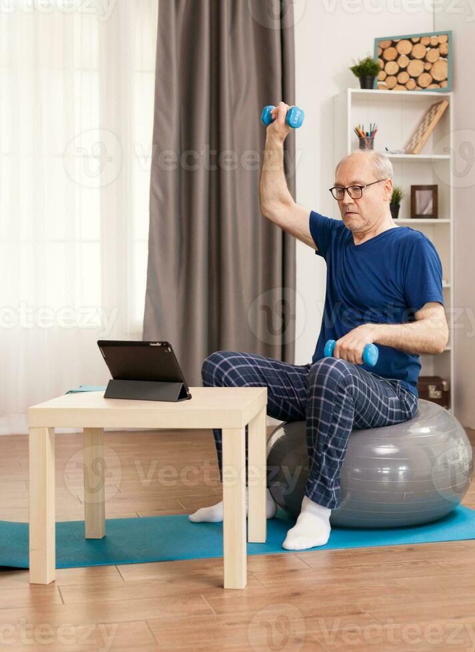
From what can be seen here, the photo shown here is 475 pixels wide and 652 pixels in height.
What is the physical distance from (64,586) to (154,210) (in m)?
2.29

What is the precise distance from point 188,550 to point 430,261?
3.07ft

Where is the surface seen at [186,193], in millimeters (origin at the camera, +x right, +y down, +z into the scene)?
(-239, -625, 3652)

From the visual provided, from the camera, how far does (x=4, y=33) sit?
11.4 feet

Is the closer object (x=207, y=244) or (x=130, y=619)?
(x=130, y=619)

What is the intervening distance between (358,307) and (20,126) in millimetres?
2113

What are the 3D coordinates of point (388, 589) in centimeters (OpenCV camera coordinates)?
(30, 53, 154)

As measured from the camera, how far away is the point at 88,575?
64.6 inches

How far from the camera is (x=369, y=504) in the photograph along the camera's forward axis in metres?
1.91

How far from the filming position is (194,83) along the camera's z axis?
3.60 metres

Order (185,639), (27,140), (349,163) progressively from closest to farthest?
(185,639)
(349,163)
(27,140)

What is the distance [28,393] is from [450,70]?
2.54 metres

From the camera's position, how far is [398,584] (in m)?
1.57

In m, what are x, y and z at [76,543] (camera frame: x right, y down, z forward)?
(-0.39, 0.53, 1.87)

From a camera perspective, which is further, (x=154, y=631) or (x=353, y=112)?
(x=353, y=112)

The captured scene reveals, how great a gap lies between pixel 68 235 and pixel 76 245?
0.19 ft

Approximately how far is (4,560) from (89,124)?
2.39m

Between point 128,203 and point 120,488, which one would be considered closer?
point 120,488

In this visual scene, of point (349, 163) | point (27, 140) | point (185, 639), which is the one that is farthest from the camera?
point (27, 140)

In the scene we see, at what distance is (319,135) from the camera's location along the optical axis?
12.6 feet

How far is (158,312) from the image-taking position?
3631 millimetres

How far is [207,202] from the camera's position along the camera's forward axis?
366 cm

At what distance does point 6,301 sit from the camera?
3.54 metres
